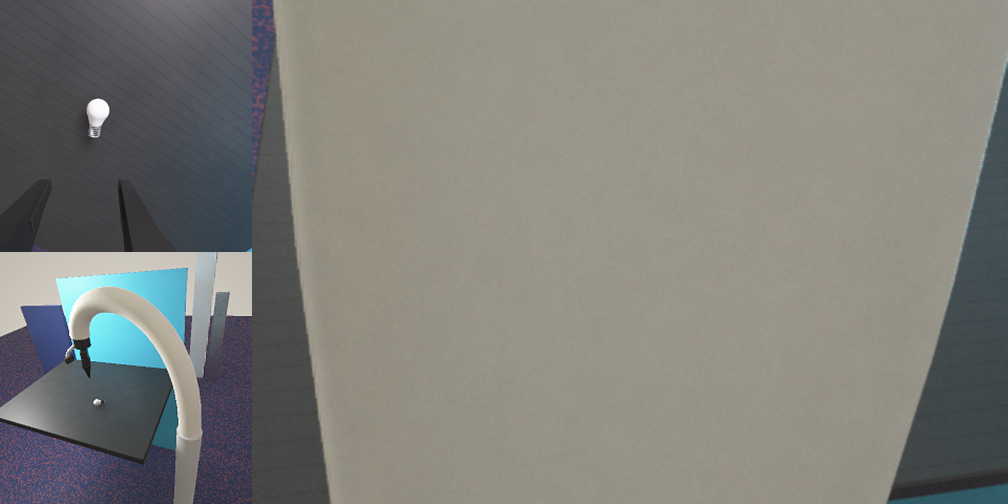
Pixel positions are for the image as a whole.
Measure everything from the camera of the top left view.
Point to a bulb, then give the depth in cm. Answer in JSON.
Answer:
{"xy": [97, 116], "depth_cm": 21.7}

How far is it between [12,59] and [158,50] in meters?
0.183

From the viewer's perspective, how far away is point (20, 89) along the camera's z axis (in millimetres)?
223

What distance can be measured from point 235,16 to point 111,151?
23.0cm

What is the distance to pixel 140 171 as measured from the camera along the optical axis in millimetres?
288

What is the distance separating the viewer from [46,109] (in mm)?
236

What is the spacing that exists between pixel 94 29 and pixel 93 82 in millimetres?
61

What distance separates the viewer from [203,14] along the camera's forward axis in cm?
21.7

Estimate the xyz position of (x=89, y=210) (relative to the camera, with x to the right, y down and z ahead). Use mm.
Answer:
(-65, 148, 307)

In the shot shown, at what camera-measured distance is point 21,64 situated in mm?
212

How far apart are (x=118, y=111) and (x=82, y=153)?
0.085 metres

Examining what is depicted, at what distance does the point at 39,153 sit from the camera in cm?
25.8

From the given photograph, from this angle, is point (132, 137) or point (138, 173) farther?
point (138, 173)

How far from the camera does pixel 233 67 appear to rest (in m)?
0.244

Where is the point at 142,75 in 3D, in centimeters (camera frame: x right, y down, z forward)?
(2.0, -6.6, 23.4)

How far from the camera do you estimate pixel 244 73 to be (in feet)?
0.815
